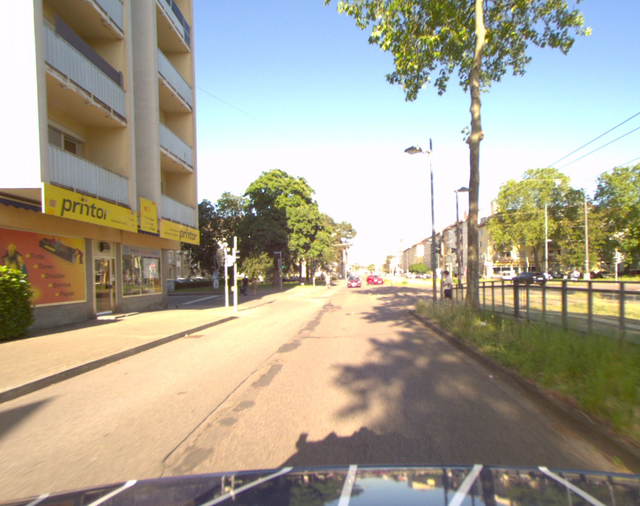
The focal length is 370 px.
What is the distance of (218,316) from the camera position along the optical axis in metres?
16.0

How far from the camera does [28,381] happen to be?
629 centimetres

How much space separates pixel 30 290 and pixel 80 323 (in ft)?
7.54

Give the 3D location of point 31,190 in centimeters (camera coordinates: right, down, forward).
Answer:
(-680, -142, 970)

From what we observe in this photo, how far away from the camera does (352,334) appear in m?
10.1

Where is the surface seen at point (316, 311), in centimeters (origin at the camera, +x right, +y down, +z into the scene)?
(-2, 278, 1735)

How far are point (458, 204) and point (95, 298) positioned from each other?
13.7 meters

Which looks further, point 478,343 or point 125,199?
point 125,199

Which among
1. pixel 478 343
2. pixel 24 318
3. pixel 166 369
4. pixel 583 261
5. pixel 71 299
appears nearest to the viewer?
pixel 478 343

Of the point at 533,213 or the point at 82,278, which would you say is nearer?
the point at 82,278

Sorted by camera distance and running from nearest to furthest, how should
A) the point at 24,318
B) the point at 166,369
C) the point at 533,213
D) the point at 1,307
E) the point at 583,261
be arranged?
the point at 166,369
the point at 1,307
the point at 24,318
the point at 583,261
the point at 533,213

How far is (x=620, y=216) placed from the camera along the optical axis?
2109 inches

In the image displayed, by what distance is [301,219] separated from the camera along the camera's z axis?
1644 inches

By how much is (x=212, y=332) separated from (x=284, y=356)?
4650 millimetres

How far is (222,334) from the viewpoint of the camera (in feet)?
37.1

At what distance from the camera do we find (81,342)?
9.62m

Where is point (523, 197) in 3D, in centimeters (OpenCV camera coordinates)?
(3769, -1006, 6508)

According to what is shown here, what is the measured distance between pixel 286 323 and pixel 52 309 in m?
7.16

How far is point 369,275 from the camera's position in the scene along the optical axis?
56.0 metres

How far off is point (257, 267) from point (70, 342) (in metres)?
61.6

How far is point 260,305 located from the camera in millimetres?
22537

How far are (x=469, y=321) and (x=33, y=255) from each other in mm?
12408

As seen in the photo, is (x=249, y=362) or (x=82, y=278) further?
(x=82, y=278)
